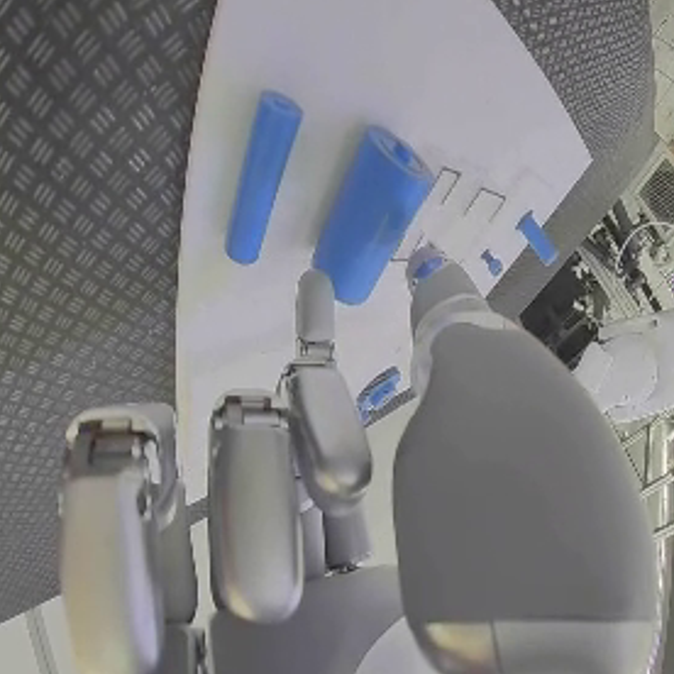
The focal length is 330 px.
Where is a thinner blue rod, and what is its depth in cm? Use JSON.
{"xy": [262, 172], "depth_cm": 9.4}
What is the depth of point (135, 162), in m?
0.080
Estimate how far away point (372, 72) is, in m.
0.105
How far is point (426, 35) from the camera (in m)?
0.103
